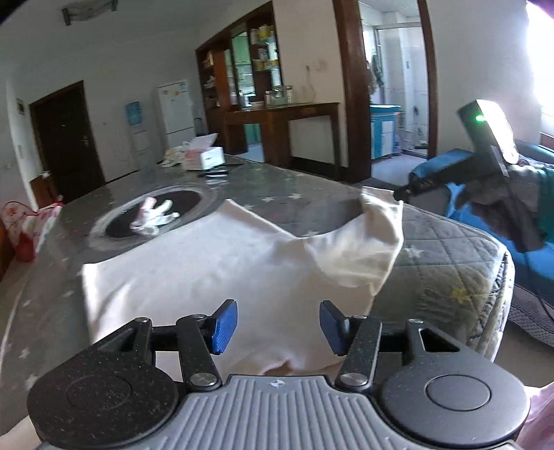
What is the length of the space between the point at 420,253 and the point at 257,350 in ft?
0.707

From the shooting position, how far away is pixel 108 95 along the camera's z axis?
112.01 inches

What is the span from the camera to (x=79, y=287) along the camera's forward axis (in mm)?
295

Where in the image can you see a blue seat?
(461,187)

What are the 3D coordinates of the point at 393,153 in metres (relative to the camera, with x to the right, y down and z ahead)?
(1.500, -1.143, 2.978)

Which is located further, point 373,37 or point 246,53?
point 246,53

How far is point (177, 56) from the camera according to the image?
10.426 feet

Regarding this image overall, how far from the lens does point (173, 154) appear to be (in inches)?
35.91

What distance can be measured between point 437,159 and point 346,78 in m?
1.262

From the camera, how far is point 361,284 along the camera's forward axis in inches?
9.33

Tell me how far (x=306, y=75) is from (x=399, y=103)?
5.924ft

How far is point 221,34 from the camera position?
9.113 ft

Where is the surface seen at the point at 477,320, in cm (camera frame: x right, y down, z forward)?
(18.4, 7.2, 17.7)

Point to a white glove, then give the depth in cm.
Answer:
[152,218], 43.2 cm

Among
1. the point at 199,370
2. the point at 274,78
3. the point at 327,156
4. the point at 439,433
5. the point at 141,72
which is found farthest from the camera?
the point at 141,72

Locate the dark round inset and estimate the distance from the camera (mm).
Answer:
(187,204), 503 mm

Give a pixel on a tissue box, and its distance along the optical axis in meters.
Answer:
(204, 158), 0.694 meters

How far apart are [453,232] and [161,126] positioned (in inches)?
163.36

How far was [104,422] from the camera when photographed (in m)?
0.036

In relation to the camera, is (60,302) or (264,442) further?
(60,302)

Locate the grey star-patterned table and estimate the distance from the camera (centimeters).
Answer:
(305,194), 46.2 centimeters

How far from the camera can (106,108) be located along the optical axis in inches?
114.64
